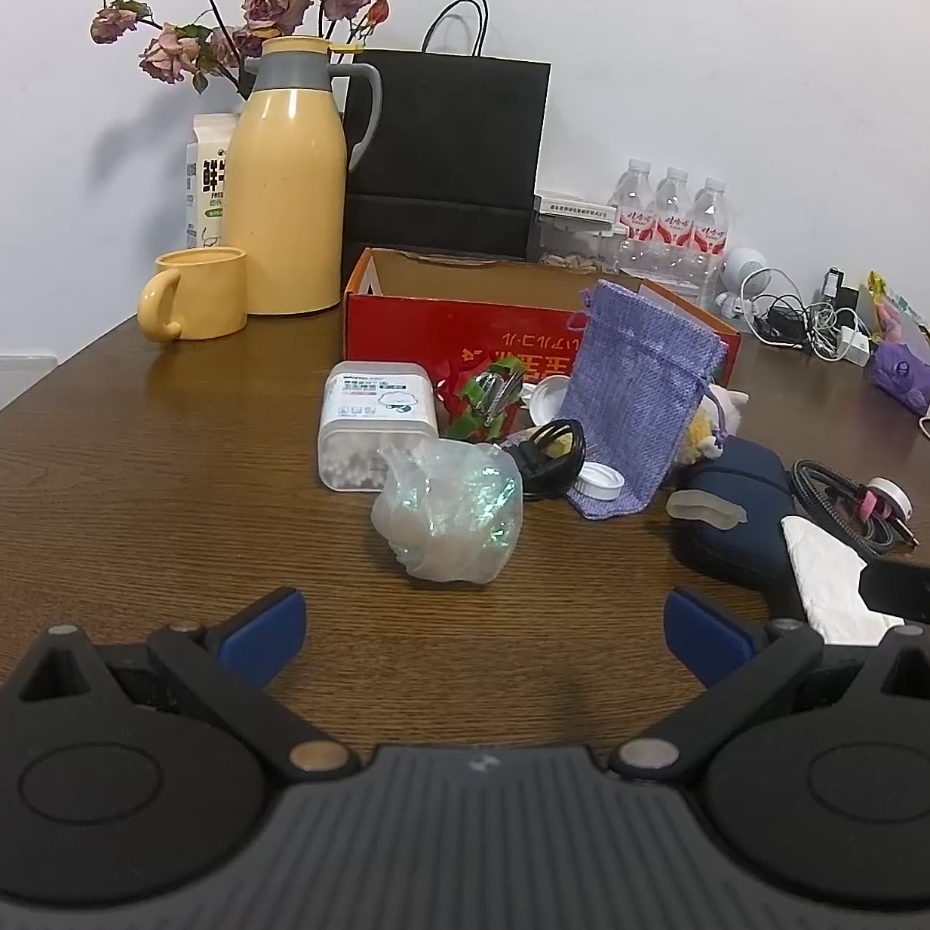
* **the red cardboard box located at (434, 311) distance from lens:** 40.1 cm
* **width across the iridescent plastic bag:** 6.0 cm
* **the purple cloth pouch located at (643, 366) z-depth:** 31.1 cm
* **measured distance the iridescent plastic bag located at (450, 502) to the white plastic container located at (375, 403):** 10.4 cm
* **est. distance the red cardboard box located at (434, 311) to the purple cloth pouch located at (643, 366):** 16.5 cm
